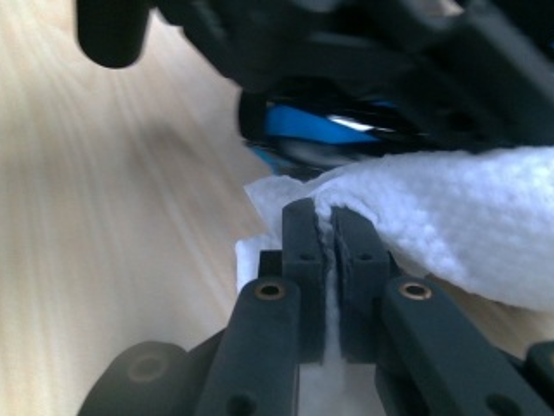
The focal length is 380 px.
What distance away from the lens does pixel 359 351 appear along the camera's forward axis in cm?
7.4

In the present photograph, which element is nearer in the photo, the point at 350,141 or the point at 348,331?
the point at 348,331

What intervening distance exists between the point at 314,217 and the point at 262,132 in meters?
0.031

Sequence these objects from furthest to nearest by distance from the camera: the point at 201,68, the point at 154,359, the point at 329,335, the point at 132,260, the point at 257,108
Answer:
the point at 201,68
the point at 132,260
the point at 257,108
the point at 329,335
the point at 154,359

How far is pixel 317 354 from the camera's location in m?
0.076

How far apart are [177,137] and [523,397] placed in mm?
149

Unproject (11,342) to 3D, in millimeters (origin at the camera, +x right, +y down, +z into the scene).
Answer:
(-89, 45, 128)

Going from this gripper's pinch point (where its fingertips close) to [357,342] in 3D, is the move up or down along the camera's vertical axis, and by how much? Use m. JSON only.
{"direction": "down", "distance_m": 0.020}

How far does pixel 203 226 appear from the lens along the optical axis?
5.27 inches

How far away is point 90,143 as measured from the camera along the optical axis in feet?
0.575

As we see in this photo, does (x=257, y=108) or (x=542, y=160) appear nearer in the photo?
(x=542, y=160)

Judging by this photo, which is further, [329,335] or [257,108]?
[257,108]

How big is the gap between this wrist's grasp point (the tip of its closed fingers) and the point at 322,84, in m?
0.044

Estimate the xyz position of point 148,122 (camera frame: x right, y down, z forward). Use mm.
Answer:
(-59, -39, 174)

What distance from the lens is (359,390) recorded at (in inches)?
3.17

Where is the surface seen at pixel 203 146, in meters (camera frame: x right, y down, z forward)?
(-0.030, -0.025, 0.156)

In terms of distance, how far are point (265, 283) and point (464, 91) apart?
0.166 feet

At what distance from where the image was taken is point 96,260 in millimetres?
138

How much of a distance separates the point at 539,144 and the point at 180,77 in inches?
6.45

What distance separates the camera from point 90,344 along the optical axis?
12.0cm

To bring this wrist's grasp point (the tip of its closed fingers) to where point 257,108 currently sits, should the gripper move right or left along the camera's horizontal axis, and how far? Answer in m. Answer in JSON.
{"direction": "left", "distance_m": 0.018}

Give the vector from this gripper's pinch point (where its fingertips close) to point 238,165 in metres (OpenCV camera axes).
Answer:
(-0.027, -0.023, 0.033)

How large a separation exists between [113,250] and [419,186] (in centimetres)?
11.0

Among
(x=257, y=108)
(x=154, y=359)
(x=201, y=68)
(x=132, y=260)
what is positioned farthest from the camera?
(x=201, y=68)

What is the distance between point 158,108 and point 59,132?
0.052 metres

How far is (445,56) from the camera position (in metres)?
0.064

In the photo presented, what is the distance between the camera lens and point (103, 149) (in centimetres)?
17.1
